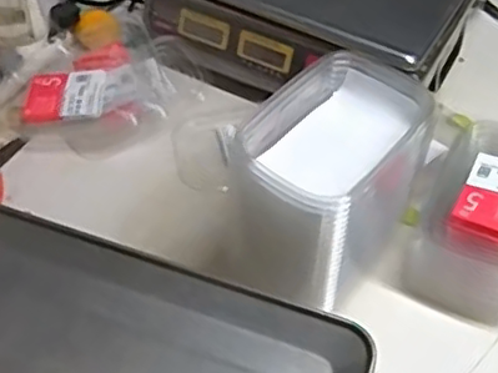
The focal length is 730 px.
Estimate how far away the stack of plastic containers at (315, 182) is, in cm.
62.4
